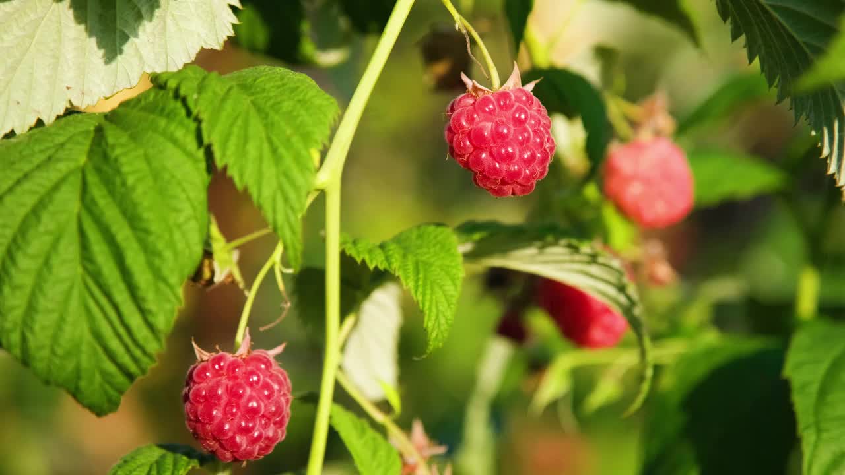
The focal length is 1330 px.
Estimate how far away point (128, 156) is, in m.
0.23
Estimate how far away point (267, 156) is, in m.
0.22
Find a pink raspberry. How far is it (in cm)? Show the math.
Location: (501, 135)
Edges: (464, 74), (528, 192)
Size in the image = sqrt((528 - 464)^2 + (192 - 74)^2) = 134 px
Actual size ≈ 2.5 cm
Distance from the camera = focal length * actual size / size in the image = 1330 * 2.5 / 134 = 24.8 cm
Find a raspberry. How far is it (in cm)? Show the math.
Location: (237, 402)
Edges: (241, 460), (247, 331)
Size in the image = sqrt((247 - 241)^2 + (460 - 331)^2) = 129 px
Actual size ≈ 2.4 cm
Distance from the camera = focal length * actual size / size in the image = 1330 * 2.4 / 129 = 24.7 cm
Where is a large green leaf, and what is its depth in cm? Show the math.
Location: (263, 135)
Edges: (193, 66), (300, 262)
Size in the image = sqrt((300 - 193)^2 + (262 - 66)^2) = 223 px
Actual size ≈ 3.8 cm
Distance from the camera = focal length * actual size / size in the image = 1330 * 3.8 / 223 = 22.7 cm
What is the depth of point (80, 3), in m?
0.25
